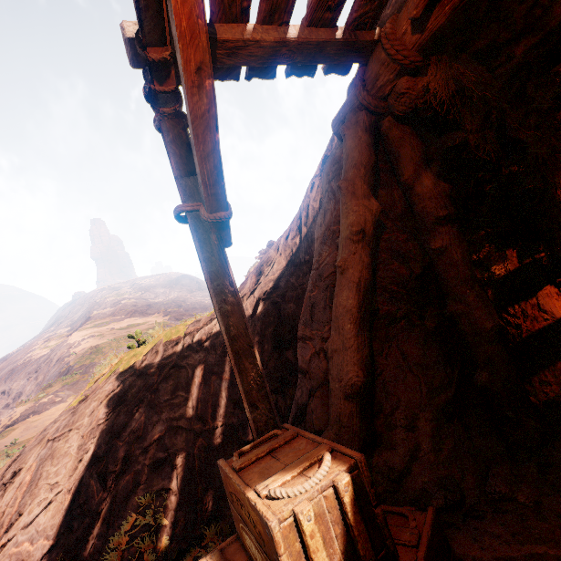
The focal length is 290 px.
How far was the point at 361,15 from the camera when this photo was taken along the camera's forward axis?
2.70 meters

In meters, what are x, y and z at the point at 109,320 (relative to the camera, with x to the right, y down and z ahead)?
(-32.62, 7.74, 56.15)

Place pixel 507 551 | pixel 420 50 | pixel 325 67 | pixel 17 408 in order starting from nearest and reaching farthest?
pixel 507 551 < pixel 420 50 < pixel 325 67 < pixel 17 408

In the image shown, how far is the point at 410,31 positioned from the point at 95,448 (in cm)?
603

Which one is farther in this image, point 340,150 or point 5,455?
point 5,455

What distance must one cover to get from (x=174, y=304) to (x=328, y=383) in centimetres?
6674

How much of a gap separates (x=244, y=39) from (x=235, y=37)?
0.24 ft

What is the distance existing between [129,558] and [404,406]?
10.6 ft

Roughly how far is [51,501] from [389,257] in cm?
509

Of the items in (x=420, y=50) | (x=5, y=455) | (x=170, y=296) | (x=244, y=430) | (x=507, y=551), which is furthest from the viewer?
(x=170, y=296)

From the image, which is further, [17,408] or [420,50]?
[17,408]

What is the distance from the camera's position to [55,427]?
15.3 ft

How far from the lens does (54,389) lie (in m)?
29.1

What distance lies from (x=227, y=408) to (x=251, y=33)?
4.31 metres

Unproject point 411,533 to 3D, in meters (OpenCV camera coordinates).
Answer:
(0.83, 1.60, 1.85)

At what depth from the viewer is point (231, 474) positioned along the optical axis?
6.78 ft

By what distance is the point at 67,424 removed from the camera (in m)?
4.58

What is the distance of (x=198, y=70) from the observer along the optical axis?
191cm

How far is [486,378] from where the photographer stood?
10.2ft

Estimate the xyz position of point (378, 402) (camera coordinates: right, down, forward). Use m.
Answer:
(0.99, 1.24, 2.96)

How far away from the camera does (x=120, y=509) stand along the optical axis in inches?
134

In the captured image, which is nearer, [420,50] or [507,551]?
[507,551]

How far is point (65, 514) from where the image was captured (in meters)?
3.49
